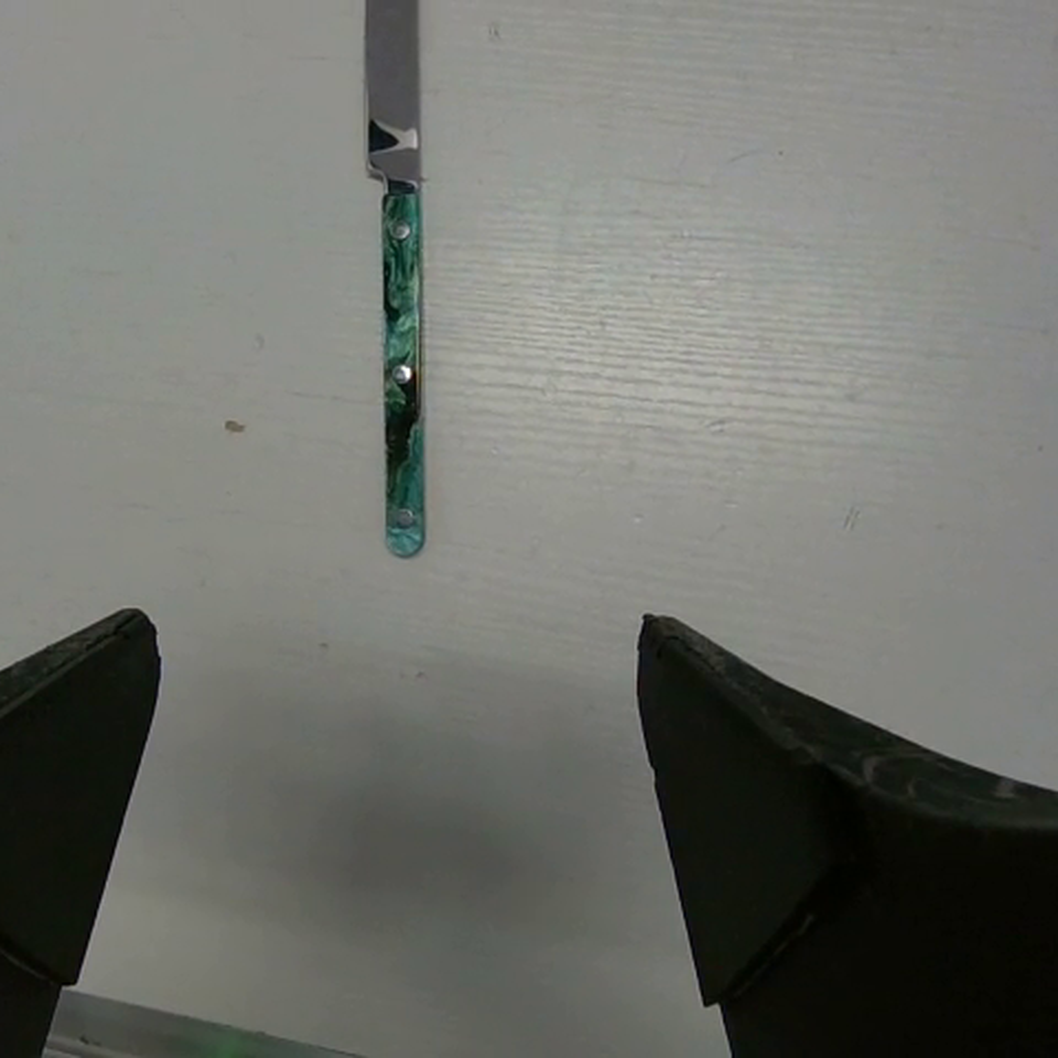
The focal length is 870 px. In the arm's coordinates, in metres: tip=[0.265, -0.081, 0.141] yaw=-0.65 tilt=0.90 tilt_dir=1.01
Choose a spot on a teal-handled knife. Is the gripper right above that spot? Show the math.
Teal-handled knife: at (393, 34)
Where the gripper would land: (455, 592)
Error right in the picture ≈ -0.020 m
Error up in the picture ≈ 0.180 m
Picture right, in the arm's axes = (cos(yaw), sin(yaw)) = (cos(-0.65), sin(-0.65)) = (0.796, -0.605)
Picture up, in the arm's axes = (-sin(yaw), cos(yaw)) = (0.605, 0.796)
Move = error right × picture right + error up × picture up = -0.020 × (0.796, -0.605) + 0.180 × (0.605, 0.796) = (0.093, 0.155) m
Goal = tip + move = (0.265, -0.081) + (0.093, 0.155) = (0.358, 0.074) m
Distance to move = √(0.093² + 0.155²) = 0.181 m
Lined up (within 0.02 m)? 0.181 ≥ 0.02, so no
